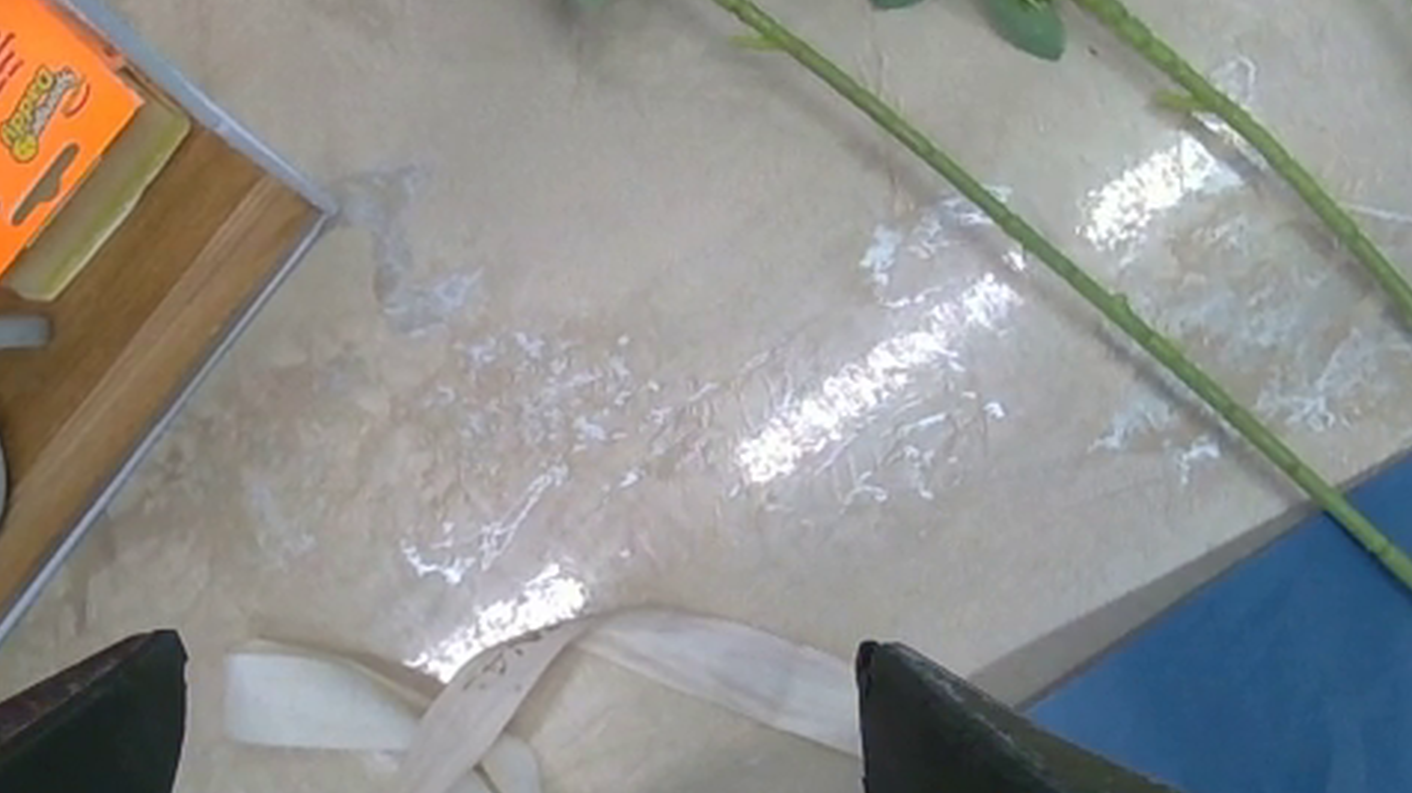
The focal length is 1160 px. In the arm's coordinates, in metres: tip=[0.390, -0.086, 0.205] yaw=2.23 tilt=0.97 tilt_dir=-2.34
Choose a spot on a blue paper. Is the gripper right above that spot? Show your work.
Blue paper: at (1297, 693)
Where the gripper would land: (674, 630)
Gap right in the image ≈ 0.163 m
Gap up in the image ≈ -0.015 m
Image right, in the arm's axes = (cos(yaw), sin(yaw)) = (cos(2.23), sin(2.23)) = (-0.612, 0.790)
Image up, in the arm's axes = (-sin(yaw), cos(yaw)) = (-0.790, -0.612)
Move = gap right * image right + gap up * image up = 0.163 * (-0.612, 0.790) + (-0.015) * (-0.790, -0.612) = (-0.088, 0.138) m
Target = tip + move = (0.390, -0.086) + (-0.088, 0.138) = (0.302, 0.052) m
Distance to move = sqrt((-0.088)^2 + 0.138^2) = 0.164 m
Lined up (within 0.02 m)? 0.164 >= 0.02, so no
